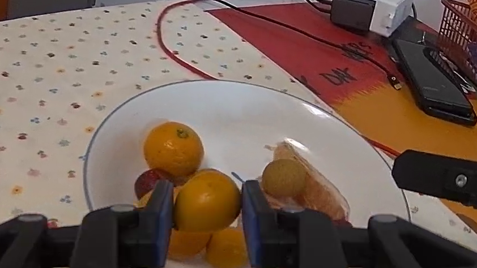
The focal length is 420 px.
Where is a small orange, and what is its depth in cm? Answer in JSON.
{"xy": [172, 148], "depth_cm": 26.1}
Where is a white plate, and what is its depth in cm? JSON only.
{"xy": [238, 120], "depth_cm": 32.3}
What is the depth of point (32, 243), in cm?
8.2
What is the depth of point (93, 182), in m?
0.221
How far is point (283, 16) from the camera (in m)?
0.587
